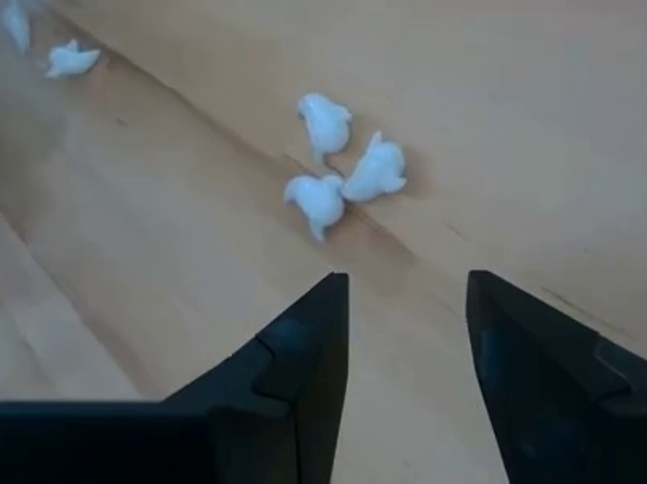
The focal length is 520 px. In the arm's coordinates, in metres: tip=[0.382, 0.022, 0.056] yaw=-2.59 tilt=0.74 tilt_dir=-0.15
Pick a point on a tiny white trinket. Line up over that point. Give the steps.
Tiny white trinket: pixel (325, 115)
Going straight down, the gripper lands at: (512, 275)
Offset right in the picture ≈ -0.064 m
Offset up in the picture ≈ 0.057 m
Picture right, in the arm's axes = (cos(yaw), sin(yaw)) = (cos(-2.59), sin(-2.59)) = (-0.852, -0.524)
Picture up, in the arm's axes = (-sin(yaw), cos(yaw)) = (0.524, -0.852)
Move = offset right × picture right + offset up × picture up = -0.064 × (-0.852, -0.524) + 0.057 × (0.524, -0.852) = (0.084, -0.015) m
New position = tip + move = (0.382, 0.022) + (0.084, -0.015) = (0.466, 0.007) m
Length of the move = √(0.084² + (-0.015)²) = 0.085 m
Lined up before moving (within 0.02 m)? 0.085 ≥ 0.02, so no
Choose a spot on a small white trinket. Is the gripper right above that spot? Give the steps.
Small white trinket: pixel (312, 190)
Going straight down, the gripper lands at: (512, 275)
Offset right in the picture ≈ -0.070 m
Offset up in the picture ≈ 0.029 m
Picture right, in the arm's axes = (cos(yaw), sin(yaw)) = (cos(-2.59), sin(-2.59)) = (-0.852, -0.524)
Picture up, in the arm's axes = (-sin(yaw), cos(yaw)) = (0.524, -0.852)
Move = offset right × picture right + offset up × picture up = -0.070 × (-0.852, -0.524) + 0.029 × (0.524, -0.852) = (0.075, 0.012) m
New position = tip + move = (0.382, 0.022) + (0.075, 0.012) = (0.457, 0.034) m
Length of the move = √(0.075² + 0.012²) = 0.076 m
Lined up (within 0.02 m)? 0.076 ≥ 0.02, so no
